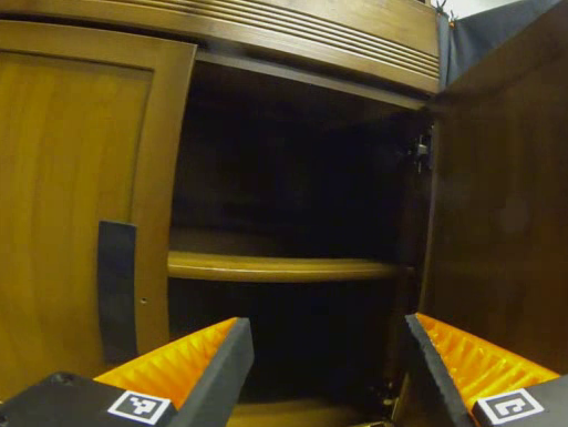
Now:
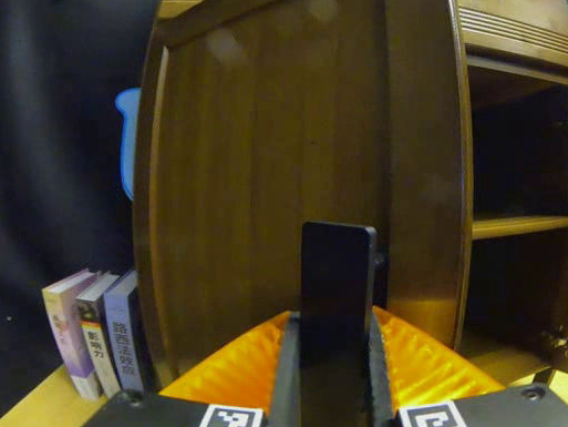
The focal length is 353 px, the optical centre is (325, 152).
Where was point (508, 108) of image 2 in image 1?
[352, 131]
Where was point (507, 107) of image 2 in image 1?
[352, 130]
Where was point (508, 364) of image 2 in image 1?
[315, 417]
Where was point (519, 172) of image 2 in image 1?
[353, 205]
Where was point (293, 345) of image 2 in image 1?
on the gripper
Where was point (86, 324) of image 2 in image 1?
out of view
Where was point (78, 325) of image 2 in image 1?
out of view
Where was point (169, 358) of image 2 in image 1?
out of view
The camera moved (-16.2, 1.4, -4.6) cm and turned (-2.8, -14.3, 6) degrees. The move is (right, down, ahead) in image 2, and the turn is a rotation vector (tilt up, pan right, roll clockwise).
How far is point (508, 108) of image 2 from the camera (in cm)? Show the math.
Match in image 1: (352, 131)
Lens distortion: too large to triangulate
Depth by eye ≈ 59.6 cm
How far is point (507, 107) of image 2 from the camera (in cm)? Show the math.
Match in image 1: (352, 130)
Lens distortion: too large to triangulate
Depth by eye ≈ 60.0 cm
